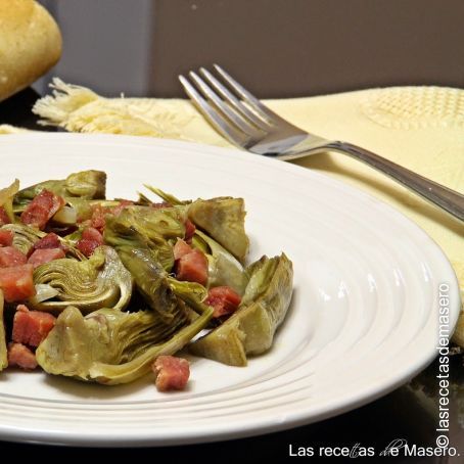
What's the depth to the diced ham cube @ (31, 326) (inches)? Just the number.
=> 17.4
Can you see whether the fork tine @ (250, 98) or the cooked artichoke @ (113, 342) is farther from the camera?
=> fork tine
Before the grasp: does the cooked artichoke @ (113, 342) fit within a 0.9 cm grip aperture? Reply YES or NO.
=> NO
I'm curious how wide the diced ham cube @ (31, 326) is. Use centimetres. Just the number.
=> 1.2
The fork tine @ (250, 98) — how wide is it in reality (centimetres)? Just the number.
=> 0.4
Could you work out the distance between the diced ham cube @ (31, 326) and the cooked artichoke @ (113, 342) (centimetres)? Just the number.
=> 2.5
